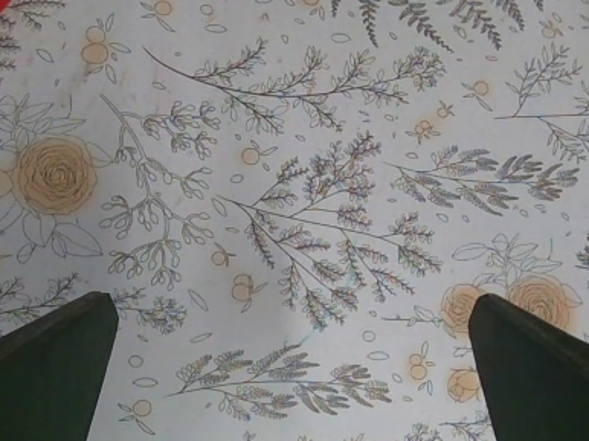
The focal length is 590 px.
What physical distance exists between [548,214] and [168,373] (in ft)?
0.72

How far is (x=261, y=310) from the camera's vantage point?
0.30 metres

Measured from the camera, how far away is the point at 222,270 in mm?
298

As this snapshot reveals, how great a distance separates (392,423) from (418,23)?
0.22m

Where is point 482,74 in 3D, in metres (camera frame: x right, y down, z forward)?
(0.106, -0.082, 0.331)

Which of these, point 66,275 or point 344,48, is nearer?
point 66,275

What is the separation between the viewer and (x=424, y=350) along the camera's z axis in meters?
0.31

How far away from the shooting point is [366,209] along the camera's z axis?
0.31 metres

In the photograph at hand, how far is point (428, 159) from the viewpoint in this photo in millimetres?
320

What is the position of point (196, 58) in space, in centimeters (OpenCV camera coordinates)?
(-5.1, -8.4, 31.0)

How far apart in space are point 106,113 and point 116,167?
2.8cm

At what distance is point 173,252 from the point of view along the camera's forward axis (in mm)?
296

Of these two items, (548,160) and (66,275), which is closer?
(66,275)

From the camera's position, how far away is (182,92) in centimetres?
30.6

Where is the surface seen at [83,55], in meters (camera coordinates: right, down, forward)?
(-0.106, -0.083, 0.302)

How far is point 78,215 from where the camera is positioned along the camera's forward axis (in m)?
0.29

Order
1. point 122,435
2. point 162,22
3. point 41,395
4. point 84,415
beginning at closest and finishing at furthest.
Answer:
1. point 41,395
2. point 84,415
3. point 122,435
4. point 162,22

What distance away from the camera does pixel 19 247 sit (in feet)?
0.94

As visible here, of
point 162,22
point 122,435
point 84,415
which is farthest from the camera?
point 162,22

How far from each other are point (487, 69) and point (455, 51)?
0.069ft

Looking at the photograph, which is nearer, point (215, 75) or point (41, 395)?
point (41, 395)

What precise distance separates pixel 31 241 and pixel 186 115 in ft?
0.32

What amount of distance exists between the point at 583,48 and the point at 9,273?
0.33 metres
